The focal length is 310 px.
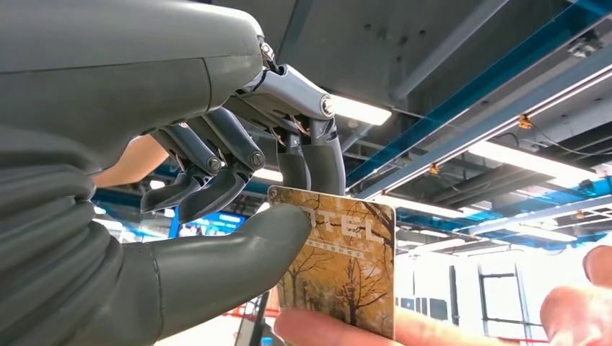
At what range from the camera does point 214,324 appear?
131.0cm
